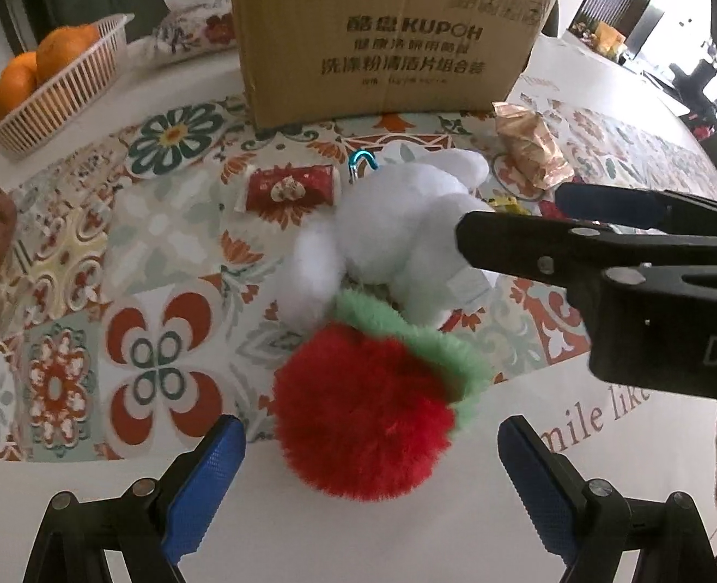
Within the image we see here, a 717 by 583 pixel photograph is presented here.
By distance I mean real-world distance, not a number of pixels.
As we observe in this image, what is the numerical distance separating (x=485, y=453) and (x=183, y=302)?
0.639 ft

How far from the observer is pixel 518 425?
0.309ft

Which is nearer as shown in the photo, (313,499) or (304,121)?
(313,499)

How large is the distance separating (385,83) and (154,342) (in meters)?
0.240

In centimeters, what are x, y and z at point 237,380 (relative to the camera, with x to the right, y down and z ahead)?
(-6.5, 4.6, 16.6)

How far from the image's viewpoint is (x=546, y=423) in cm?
16.9

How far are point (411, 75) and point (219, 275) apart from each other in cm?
20.2

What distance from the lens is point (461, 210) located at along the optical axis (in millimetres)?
141

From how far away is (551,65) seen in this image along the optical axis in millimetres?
382

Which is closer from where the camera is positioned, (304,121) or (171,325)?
(171,325)

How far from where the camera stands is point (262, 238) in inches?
7.92

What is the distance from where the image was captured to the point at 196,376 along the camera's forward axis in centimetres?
16.5

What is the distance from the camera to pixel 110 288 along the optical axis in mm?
180

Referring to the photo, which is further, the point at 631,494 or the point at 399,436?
the point at 631,494

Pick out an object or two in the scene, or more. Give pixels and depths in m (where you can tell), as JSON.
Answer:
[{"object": "blue carabiner", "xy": [364, 154]}, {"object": "white plush animal", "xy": [398, 229], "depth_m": 0.152}]

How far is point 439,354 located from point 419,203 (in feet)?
0.235

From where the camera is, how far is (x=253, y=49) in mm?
164

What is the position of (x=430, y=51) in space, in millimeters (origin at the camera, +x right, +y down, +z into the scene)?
(50, -181, 199)
